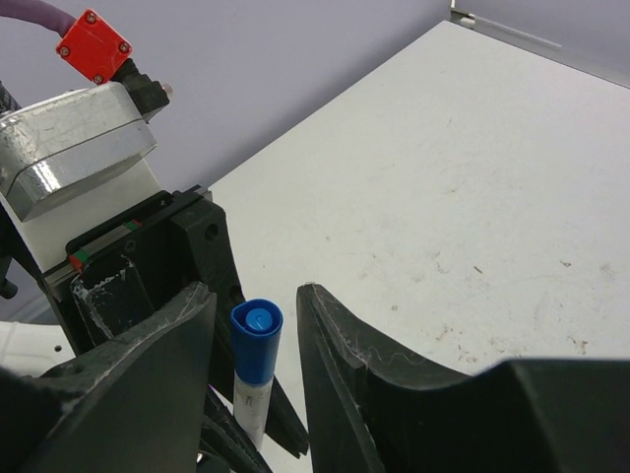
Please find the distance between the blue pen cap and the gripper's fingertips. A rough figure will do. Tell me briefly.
The blue pen cap sits 1 inch from the gripper's fingertips.
